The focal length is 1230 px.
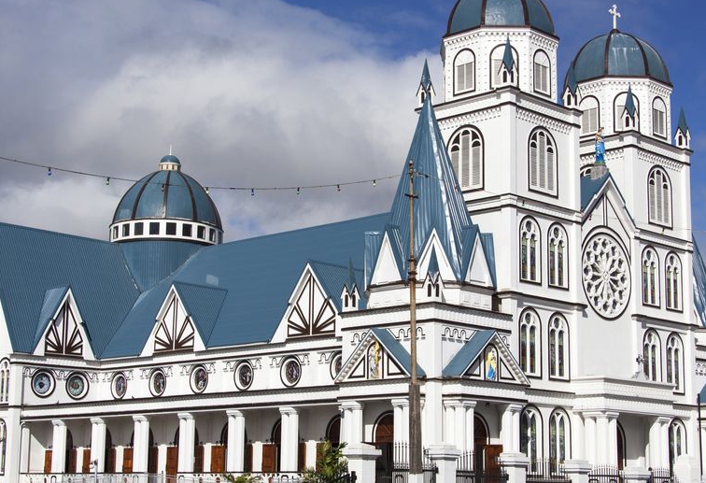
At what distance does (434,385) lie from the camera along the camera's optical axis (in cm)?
4716

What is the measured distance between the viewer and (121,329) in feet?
223

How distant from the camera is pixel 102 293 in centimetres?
6942

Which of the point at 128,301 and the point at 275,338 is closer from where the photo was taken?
the point at 275,338

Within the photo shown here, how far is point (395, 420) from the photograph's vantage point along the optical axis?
47.4m

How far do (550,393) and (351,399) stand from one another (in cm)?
944

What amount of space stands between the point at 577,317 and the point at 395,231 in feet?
33.3

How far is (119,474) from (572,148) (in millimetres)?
26645

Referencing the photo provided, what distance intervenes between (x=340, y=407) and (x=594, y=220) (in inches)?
625

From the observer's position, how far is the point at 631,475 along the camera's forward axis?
117 feet

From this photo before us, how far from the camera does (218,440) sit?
200 ft

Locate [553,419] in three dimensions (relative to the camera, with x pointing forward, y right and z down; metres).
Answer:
(53.23, 8.68, 7.69)

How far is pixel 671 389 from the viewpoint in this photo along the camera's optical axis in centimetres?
5720

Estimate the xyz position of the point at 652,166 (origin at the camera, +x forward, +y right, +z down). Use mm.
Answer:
(62028, 15106, -3771)

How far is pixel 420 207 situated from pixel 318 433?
12352mm

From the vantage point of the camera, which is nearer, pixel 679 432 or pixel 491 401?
pixel 491 401

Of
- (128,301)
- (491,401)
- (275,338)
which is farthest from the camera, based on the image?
(128,301)

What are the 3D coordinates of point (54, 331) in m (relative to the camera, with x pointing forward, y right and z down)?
(65.75, -15.84, 4.76)

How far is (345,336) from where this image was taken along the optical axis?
51046 mm

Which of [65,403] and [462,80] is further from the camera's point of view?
[65,403]

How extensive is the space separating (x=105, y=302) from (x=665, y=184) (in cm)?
3110

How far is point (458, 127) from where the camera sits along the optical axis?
5453 cm

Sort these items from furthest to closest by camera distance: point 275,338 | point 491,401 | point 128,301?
point 128,301
point 275,338
point 491,401
